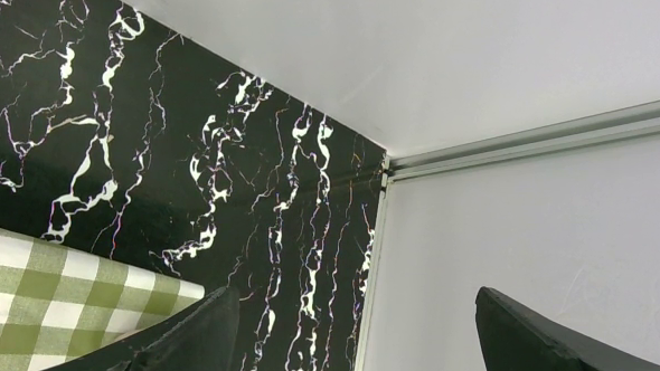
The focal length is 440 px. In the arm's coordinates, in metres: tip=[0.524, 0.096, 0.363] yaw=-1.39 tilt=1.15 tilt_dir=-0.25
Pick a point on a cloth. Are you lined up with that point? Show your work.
Cloth: at (68, 300)
Going straight down, the gripper lands at: (106, 290)
Error right in the picture ≈ -0.027 m
Error up in the picture ≈ -0.008 m
Picture right, in the arm's axes = (cos(yaw), sin(yaw)) = (cos(-1.39), sin(-1.39)) = (0.180, -0.984)
Picture up, in the arm's axes = (-sin(yaw), cos(yaw)) = (0.984, 0.180)
Move = error right · picture right + error up · picture up = -0.027 · (0.180, -0.984) + (-0.008) · (0.984, 0.180) = (-0.013, 0.025) m
New position = tip + move = (0.524, 0.096) + (-0.013, 0.025) = (0.511, 0.121) m
Distance to move = √((-0.013)² + 0.025²) = 0.028 m
Lined up (within 0.02 m)? 0.028 ≥ 0.02, so no
